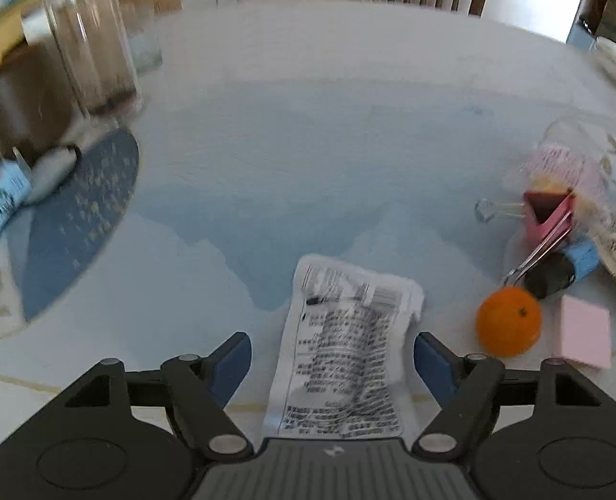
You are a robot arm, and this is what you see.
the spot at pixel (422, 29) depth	17 in
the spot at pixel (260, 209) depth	9 in
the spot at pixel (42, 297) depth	8 in
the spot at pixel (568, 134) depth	12 in
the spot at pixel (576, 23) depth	75 in
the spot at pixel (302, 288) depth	8 in
